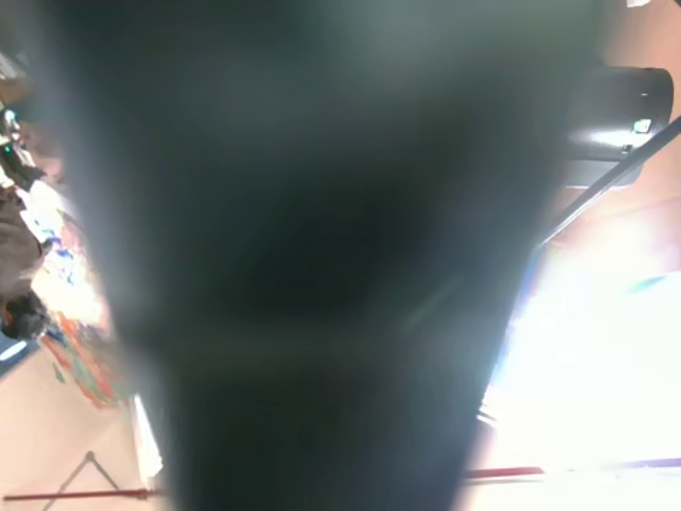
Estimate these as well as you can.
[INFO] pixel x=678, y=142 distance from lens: 65 cm
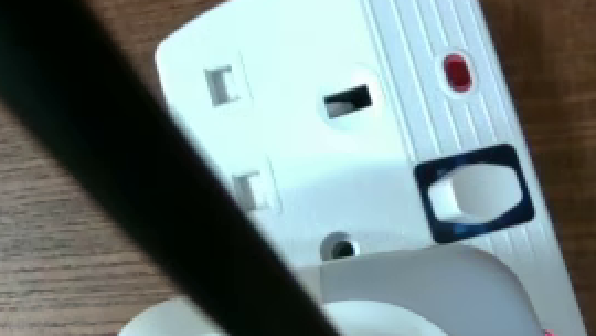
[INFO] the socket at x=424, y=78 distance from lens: 14 cm
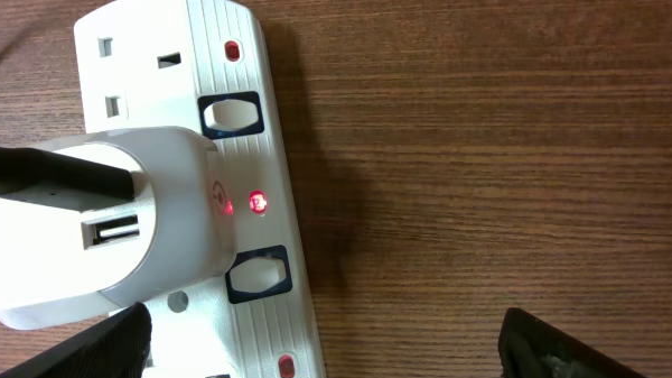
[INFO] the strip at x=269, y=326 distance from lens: 11 cm
